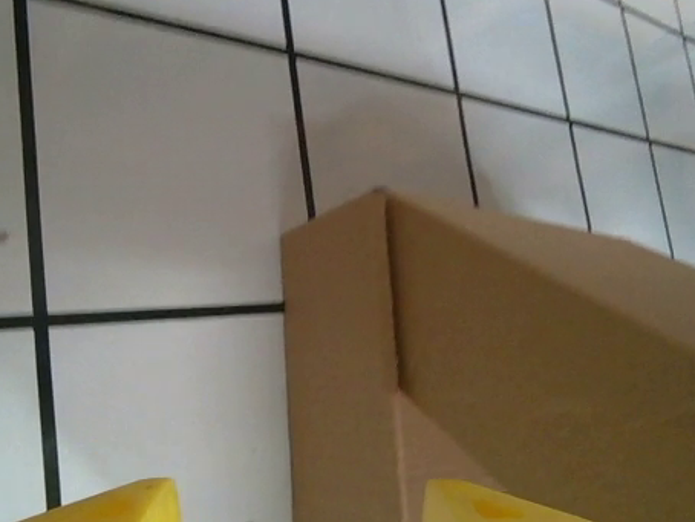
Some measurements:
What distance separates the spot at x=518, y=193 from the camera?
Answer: 321 millimeters
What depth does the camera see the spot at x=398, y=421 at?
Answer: 168 millimeters
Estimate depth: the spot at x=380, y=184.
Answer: 257 millimeters
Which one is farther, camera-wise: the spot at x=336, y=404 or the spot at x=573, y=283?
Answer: the spot at x=336, y=404
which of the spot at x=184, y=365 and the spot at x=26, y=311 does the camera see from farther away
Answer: the spot at x=184, y=365
